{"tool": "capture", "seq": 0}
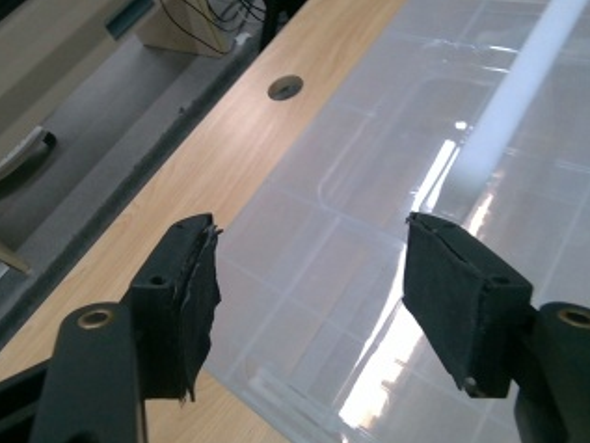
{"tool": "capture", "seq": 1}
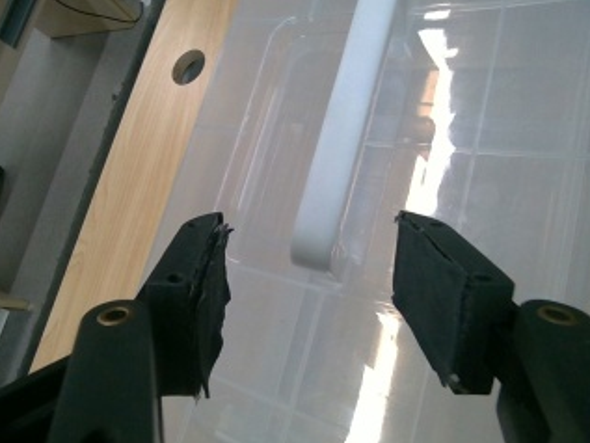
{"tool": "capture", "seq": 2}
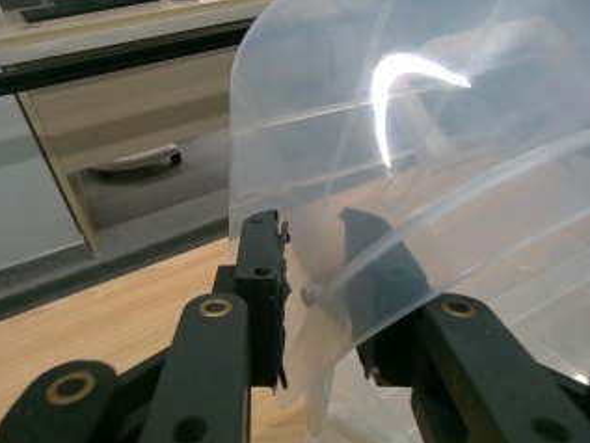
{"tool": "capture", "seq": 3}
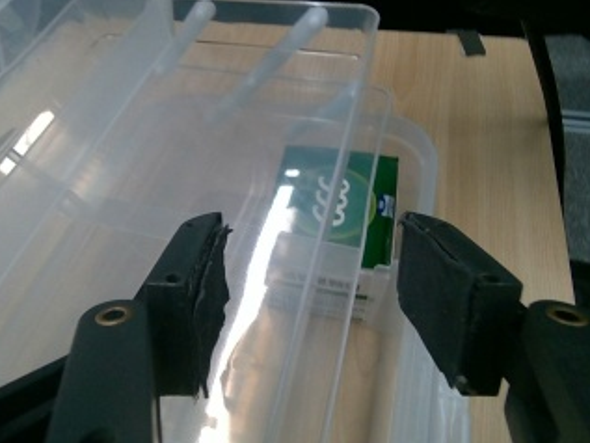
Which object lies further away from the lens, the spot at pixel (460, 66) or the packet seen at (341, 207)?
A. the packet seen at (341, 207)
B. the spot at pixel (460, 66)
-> B.
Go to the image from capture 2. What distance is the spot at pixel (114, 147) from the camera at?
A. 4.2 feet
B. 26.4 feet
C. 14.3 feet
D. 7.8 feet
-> A.
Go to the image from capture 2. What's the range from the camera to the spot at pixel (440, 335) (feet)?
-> 0.2 feet
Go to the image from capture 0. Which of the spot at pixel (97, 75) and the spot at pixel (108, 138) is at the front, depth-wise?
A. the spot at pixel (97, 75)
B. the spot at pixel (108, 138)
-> B.
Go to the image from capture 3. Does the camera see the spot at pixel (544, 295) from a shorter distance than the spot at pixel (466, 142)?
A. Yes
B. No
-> A.
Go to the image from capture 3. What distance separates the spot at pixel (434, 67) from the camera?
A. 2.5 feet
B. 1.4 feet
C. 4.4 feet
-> B.
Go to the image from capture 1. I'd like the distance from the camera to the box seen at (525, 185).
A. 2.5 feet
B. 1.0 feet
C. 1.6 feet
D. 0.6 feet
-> B.
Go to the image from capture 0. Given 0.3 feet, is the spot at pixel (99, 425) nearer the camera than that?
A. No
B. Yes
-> B.
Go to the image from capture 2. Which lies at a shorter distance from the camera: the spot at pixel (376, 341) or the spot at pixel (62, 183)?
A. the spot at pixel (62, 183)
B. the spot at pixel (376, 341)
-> B.
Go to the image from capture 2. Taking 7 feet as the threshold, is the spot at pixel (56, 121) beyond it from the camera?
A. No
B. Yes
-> A.
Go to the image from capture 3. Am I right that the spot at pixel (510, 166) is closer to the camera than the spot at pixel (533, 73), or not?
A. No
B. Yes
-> B.
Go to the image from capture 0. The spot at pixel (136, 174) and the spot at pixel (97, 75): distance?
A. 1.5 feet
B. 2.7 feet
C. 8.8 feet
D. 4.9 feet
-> B.
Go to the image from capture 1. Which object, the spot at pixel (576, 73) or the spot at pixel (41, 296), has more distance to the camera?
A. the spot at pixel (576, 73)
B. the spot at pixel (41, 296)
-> B.
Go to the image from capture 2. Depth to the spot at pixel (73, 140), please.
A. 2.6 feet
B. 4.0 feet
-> B.
